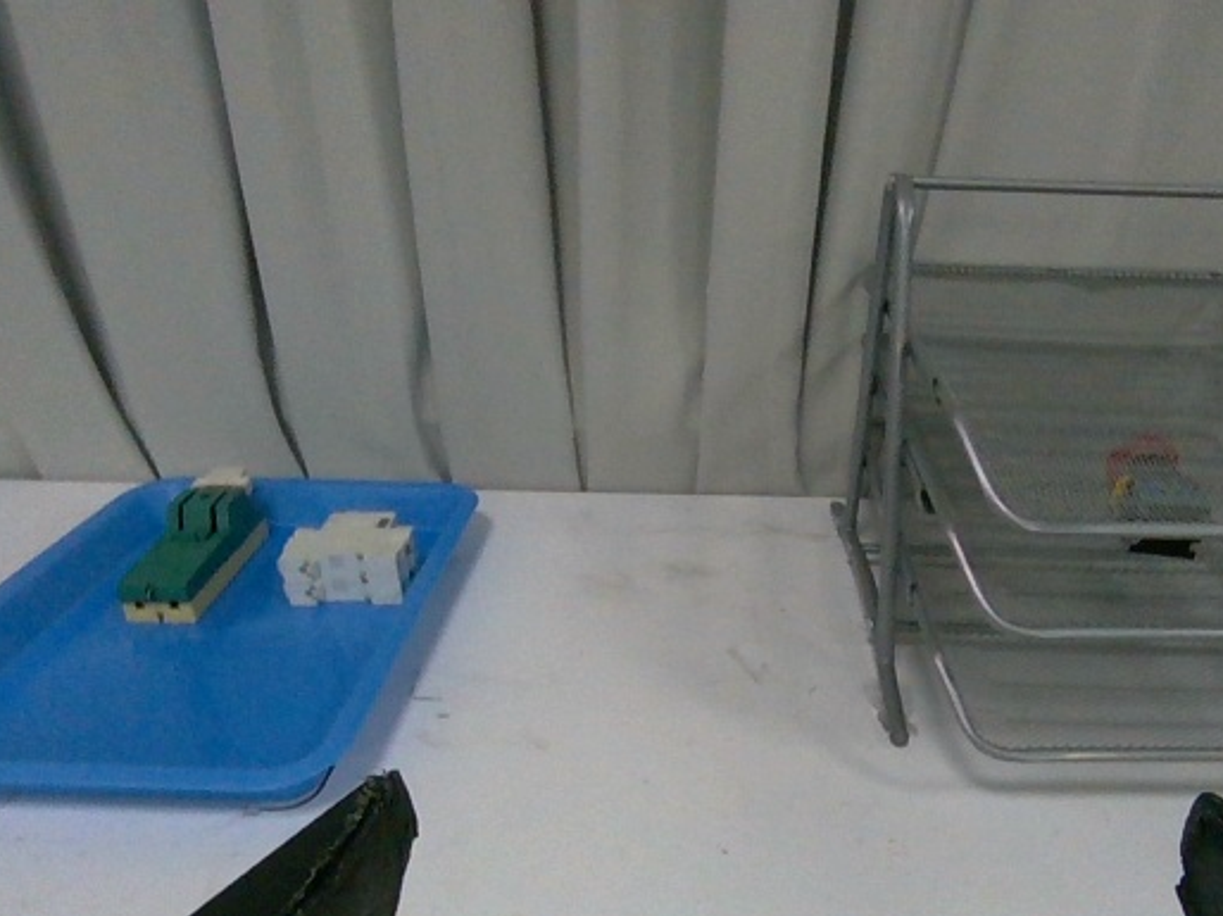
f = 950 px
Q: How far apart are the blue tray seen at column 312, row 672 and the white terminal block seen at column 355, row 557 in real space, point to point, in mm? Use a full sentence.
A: The distance of the blue tray seen at column 312, row 672 from the white terminal block seen at column 355, row 557 is about 82 mm.
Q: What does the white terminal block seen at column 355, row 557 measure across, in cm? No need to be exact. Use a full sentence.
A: The white terminal block seen at column 355, row 557 measures 8 cm across.
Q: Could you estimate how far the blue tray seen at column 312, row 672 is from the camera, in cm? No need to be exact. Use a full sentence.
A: The estimated depth of the blue tray seen at column 312, row 672 from the camera is 55 cm.
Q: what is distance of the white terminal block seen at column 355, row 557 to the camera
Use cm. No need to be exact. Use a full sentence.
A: Along the camera's viewing axis, the white terminal block seen at column 355, row 557 is 59 cm out.
